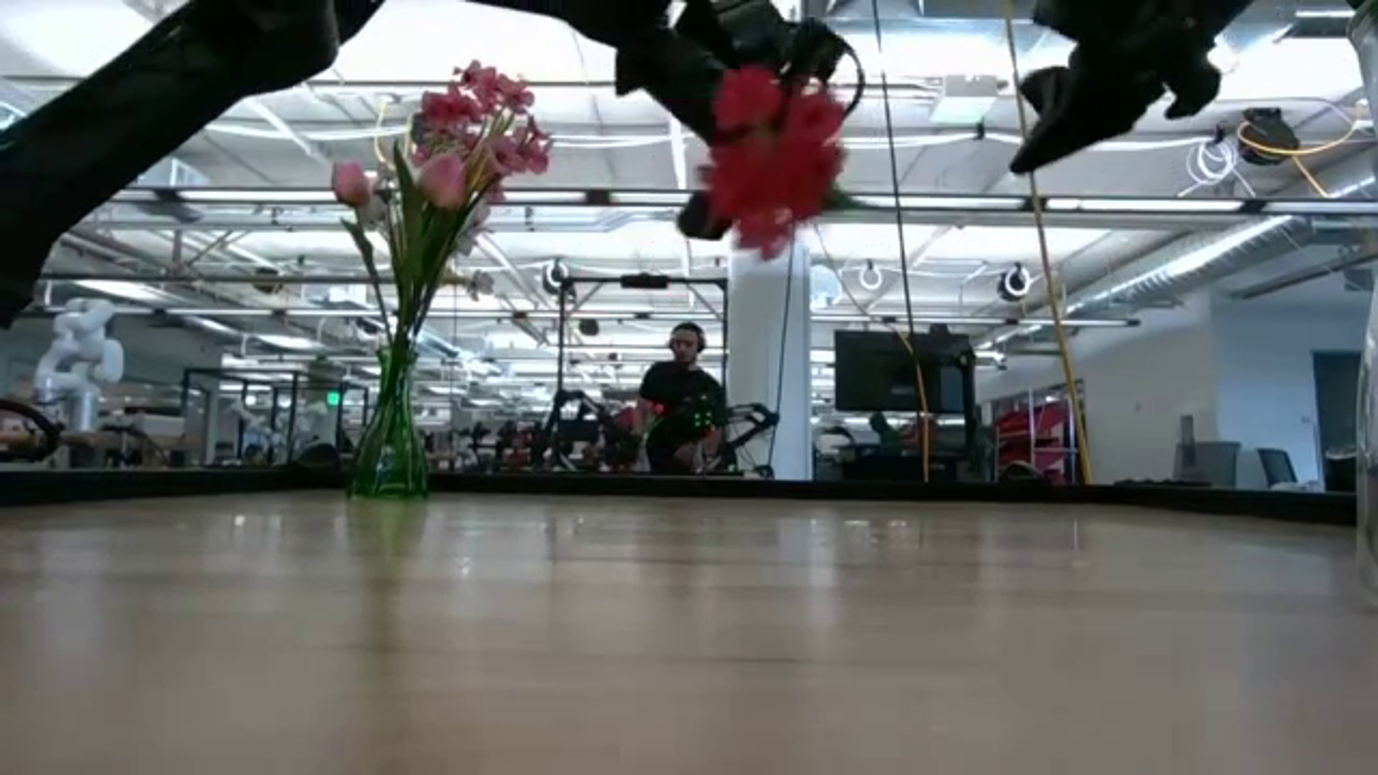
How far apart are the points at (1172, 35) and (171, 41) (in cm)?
61.0
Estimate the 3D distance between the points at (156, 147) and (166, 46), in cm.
6.1
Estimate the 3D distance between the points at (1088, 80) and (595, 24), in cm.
37.1
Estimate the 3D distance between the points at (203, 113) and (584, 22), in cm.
28.1
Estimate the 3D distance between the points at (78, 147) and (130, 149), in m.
0.02
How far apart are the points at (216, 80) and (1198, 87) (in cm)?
61.2
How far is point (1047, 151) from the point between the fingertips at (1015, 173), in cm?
2.6
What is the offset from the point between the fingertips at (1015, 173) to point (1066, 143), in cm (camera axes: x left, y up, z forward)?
-2.9, 1.6, -2.0
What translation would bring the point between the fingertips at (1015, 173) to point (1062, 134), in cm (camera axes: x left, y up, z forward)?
-2.6, 2.2, -2.1
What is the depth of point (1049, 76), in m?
0.58
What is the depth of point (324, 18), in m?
0.47
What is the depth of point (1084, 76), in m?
0.49
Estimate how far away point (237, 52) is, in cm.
43.6
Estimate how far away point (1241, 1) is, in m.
0.48
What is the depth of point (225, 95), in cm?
45.9
